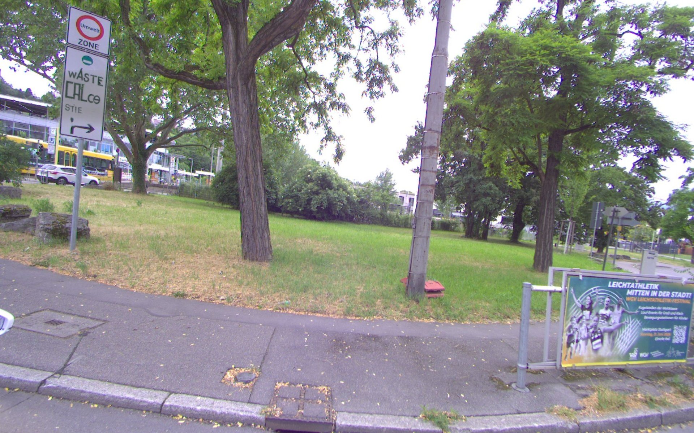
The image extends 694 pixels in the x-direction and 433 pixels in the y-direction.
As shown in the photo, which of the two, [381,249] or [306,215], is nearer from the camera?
[381,249]

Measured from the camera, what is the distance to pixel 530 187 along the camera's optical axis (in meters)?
26.3

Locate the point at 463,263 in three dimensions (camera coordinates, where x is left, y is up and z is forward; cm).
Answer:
(-343, -108, 1061)

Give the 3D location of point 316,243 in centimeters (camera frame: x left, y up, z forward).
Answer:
(104, -52, 1158)

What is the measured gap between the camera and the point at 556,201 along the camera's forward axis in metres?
10.9

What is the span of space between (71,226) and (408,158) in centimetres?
2297

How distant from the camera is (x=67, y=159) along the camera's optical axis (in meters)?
36.1

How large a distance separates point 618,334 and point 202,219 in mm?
12696

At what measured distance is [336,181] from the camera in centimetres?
2456

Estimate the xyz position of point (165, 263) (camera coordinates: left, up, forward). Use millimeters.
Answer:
(3205, -640, 6258)

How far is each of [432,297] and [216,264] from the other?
391 cm

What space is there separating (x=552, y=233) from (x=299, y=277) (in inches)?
332

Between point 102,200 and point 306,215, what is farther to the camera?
point 306,215

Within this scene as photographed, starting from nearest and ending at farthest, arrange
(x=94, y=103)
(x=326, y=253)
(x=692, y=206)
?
(x=94, y=103), (x=326, y=253), (x=692, y=206)

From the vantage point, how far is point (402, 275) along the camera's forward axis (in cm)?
761

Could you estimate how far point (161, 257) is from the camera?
6464mm

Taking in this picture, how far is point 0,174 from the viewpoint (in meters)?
14.2

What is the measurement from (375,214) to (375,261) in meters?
20.0

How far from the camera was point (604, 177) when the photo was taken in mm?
26357

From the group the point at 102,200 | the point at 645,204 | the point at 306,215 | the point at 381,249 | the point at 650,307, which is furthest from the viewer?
the point at 645,204

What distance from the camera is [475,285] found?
7.13m

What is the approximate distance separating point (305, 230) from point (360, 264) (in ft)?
24.1

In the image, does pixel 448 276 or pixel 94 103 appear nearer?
pixel 94 103
